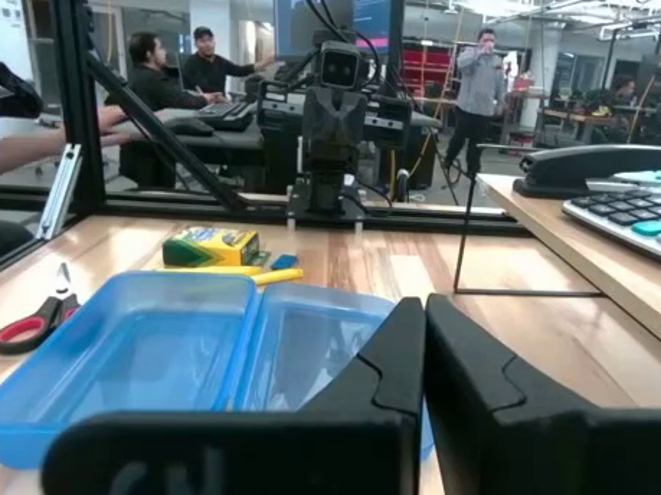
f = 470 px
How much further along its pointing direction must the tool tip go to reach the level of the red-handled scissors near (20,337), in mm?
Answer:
Roughly 233 mm.
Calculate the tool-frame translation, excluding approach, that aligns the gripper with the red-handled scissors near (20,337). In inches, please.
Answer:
11.8 in left, then 6.1 in down.
